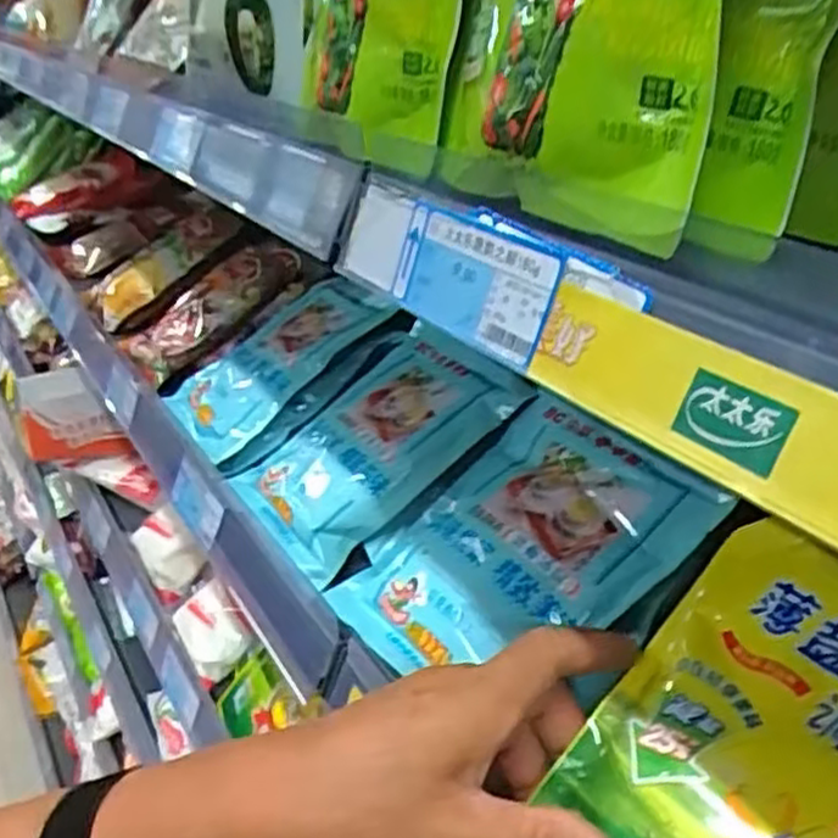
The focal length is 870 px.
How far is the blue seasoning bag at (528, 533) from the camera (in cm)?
47.1
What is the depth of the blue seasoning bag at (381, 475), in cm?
57.3
